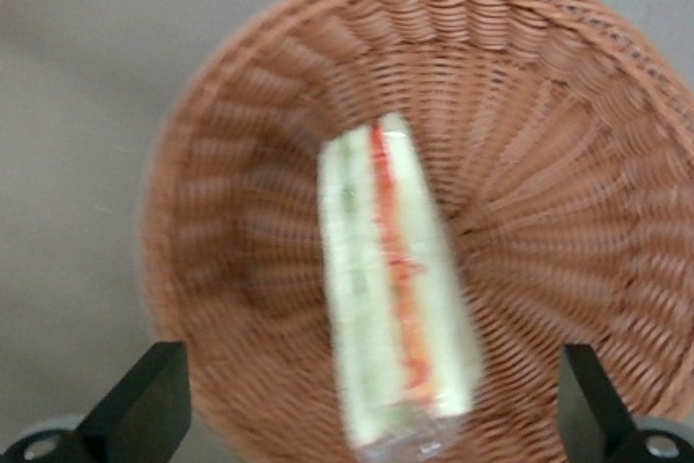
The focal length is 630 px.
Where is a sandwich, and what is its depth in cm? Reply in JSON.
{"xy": [394, 286], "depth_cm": 26.9}
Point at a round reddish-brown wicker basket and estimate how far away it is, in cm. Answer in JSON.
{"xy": [602, 194], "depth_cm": 34.0}
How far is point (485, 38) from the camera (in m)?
0.326
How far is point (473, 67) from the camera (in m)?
0.337
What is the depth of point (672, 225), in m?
0.316
